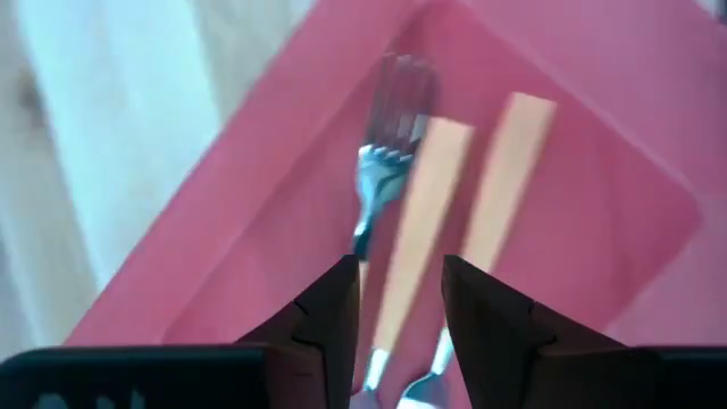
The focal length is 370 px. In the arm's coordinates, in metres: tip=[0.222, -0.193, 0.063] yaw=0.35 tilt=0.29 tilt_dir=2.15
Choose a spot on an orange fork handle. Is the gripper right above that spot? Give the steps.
Orange fork handle: pixel (415, 227)
Going straight down, the gripper lands at: (398, 241)
Error right in the picture ≈ 0.007 m
Error up in the picture ≈ 0.006 m
Picture right, in the arm's axes = (cos(yaw), sin(yaw)) = (cos(0.35), sin(0.35)) = (0.939, 0.343)
Picture up, in the arm's axes = (-sin(yaw), cos(yaw)) = (-0.343, 0.939)
Move = error right × picture right + error up × picture up = 0.007 × (0.939, 0.343) + 0.006 × (-0.343, 0.939) = (0.005, 0.008) m
New position = tip + move = (0.222, -0.193) + (0.005, 0.008) = (0.227, -0.185) m
Length of the move = √(0.005² + 0.008²) = 0.009 m
Lined up (within 0.02 m)? 0.009 < 0.02, so yes
